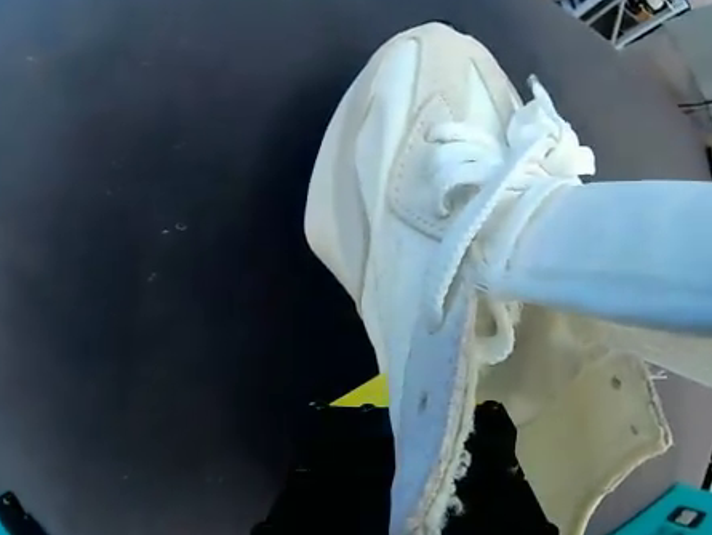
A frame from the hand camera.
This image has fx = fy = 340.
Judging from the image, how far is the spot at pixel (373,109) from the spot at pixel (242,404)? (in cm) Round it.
about 16 centimeters
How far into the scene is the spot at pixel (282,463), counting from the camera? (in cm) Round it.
about 17 centimeters
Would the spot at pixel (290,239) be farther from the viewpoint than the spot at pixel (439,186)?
yes
